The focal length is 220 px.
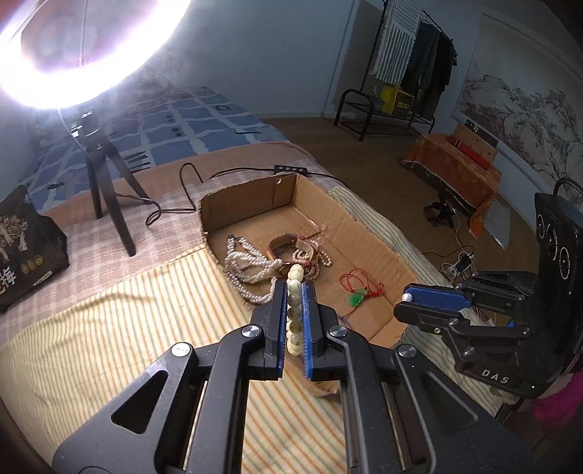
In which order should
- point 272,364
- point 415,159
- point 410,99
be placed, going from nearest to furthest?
point 272,364 → point 415,159 → point 410,99

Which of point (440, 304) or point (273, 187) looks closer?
point (440, 304)

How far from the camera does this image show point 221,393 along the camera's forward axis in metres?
0.05

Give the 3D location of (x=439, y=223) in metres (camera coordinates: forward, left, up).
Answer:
(1.058, -0.815, 0.037)

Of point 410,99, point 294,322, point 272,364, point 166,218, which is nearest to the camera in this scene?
point 272,364

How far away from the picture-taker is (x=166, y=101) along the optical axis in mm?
815

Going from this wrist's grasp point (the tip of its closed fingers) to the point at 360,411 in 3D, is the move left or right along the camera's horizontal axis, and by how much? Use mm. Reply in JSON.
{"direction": "right", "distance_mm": 18}

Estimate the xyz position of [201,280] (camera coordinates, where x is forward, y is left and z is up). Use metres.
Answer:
(0.254, 0.111, -0.061)

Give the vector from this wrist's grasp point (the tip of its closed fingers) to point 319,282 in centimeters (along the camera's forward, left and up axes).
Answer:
(14.8, -3.4, -3.2)

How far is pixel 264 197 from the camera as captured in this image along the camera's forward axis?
33.5 centimetres

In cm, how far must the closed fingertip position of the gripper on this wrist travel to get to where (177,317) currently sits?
16.4

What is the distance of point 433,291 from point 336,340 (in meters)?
0.12

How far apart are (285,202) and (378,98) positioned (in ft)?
6.17

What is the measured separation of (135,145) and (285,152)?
17.38 inches

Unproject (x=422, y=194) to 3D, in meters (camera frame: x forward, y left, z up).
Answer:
(1.259, -0.832, 0.232)

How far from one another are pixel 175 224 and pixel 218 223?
0.07 meters

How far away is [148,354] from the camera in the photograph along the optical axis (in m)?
0.17

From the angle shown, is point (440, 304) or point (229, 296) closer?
point (440, 304)

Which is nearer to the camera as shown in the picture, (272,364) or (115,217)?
(272,364)

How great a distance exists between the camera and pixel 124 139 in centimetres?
52.0

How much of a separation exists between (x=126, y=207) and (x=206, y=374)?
0.37 meters

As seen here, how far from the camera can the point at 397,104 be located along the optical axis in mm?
1698

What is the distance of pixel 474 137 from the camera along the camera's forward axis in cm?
119.6

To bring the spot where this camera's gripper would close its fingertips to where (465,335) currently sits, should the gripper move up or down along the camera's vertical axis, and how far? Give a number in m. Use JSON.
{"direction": "down", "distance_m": 0.032}

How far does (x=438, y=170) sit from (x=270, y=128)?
1245 millimetres

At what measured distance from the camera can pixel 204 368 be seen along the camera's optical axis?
63 mm

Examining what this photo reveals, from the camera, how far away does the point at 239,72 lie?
4.212ft
